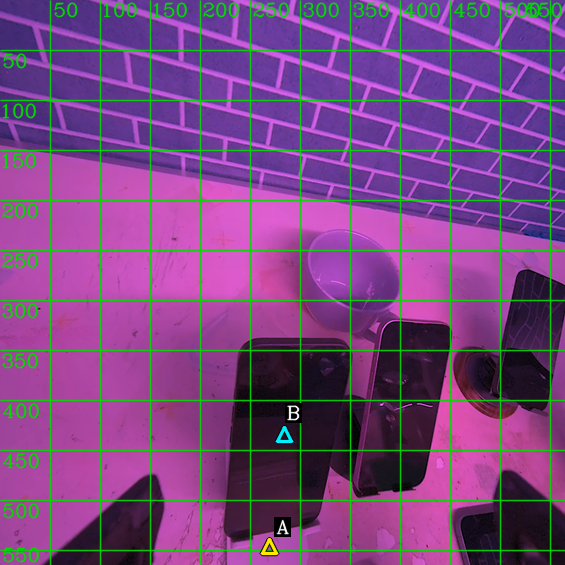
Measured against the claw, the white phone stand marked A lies left.
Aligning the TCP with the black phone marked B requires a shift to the left.
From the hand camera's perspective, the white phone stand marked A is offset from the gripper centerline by 21.2 centimetres down.
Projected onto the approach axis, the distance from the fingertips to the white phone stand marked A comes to 10.1 centimetres.
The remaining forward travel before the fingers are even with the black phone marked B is 9.6 centimetres.
